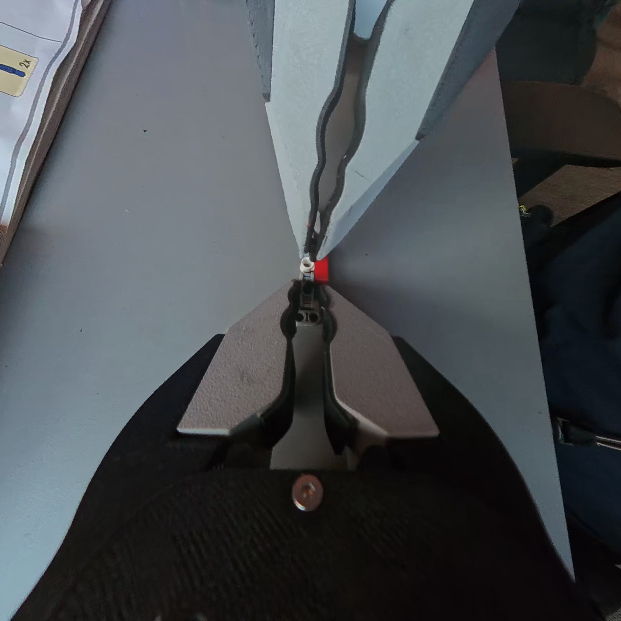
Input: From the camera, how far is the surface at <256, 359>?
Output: approx. 8.5 centimetres
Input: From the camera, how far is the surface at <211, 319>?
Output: approx. 14.1 centimetres
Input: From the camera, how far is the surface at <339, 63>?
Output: approx. 9.1 centimetres
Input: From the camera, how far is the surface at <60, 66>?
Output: approx. 15.2 centimetres
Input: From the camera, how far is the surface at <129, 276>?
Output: approx. 13.8 centimetres
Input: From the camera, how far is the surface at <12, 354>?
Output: approx. 11.9 centimetres
